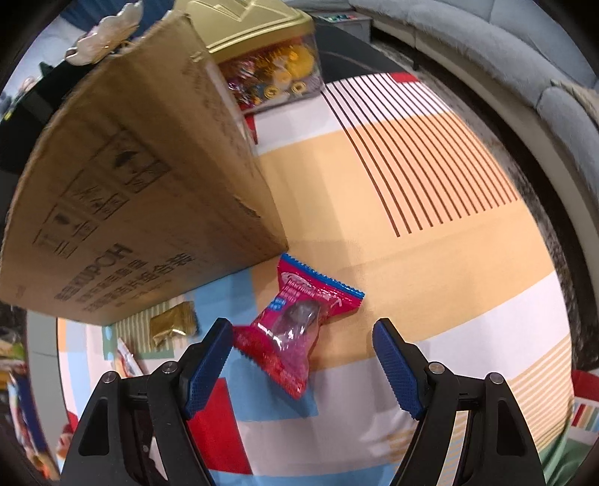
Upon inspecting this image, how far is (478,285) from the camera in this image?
12.4cm

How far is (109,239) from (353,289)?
0.13m

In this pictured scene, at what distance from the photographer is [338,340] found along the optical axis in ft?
0.45

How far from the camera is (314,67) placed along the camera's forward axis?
189mm

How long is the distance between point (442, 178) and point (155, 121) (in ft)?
0.62

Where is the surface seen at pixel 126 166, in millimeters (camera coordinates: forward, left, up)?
(52, 55, 28)

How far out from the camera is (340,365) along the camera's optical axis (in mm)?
131

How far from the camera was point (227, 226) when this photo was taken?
0.11 meters

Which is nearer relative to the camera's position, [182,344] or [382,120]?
[182,344]

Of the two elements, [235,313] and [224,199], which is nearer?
[224,199]

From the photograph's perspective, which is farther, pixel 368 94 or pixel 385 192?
pixel 368 94

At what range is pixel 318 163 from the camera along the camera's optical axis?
7.24 inches

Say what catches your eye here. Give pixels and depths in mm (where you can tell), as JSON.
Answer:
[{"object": "grey sofa", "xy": [486, 48]}, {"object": "pink-red candy packet", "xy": [300, 323], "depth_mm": 113}]

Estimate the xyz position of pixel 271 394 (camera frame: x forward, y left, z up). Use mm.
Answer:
(133, 21, -91)

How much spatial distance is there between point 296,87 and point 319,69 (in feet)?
0.12

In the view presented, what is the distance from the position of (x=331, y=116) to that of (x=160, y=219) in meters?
0.20

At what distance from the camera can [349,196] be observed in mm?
167

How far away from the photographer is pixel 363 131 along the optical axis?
0.19m
